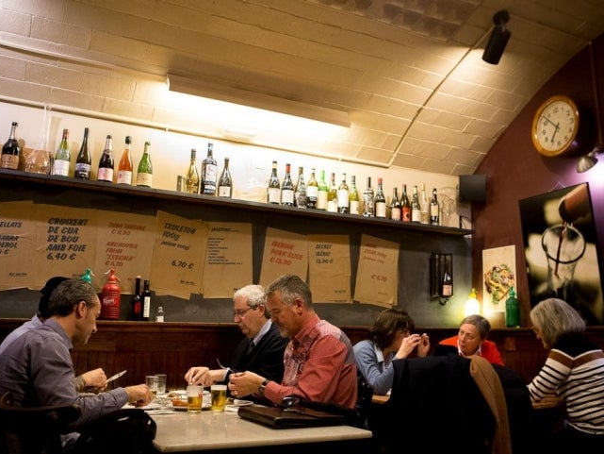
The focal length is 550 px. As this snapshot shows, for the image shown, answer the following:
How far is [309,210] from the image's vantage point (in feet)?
15.9

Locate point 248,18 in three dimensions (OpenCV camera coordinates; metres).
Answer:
(-0.40, -1.56, 4.12)

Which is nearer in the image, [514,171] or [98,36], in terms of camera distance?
[98,36]

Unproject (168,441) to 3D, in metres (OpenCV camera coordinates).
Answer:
(-0.43, 0.69, 1.78)

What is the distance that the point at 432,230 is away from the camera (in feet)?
18.1

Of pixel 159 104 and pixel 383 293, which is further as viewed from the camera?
pixel 383 293

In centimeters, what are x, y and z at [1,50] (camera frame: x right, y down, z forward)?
(-215, -126, 390)

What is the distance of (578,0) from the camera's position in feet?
14.4

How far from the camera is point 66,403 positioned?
6.81ft

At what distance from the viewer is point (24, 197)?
3994mm

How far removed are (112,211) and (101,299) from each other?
2.27 ft

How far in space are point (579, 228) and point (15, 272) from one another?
14.4ft

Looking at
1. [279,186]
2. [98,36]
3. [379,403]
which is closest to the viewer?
[379,403]

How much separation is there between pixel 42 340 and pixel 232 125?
2945mm

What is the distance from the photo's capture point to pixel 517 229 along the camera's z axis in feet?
17.4

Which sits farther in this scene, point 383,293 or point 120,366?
point 383,293

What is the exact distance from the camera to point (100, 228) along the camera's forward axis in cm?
422

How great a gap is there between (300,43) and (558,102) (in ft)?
7.70

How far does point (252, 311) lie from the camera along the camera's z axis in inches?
146

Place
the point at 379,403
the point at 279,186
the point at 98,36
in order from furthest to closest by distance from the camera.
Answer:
the point at 279,186
the point at 98,36
the point at 379,403

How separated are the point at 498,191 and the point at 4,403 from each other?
4.88 metres

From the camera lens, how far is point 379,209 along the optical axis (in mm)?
5287

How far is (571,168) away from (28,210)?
14.6ft
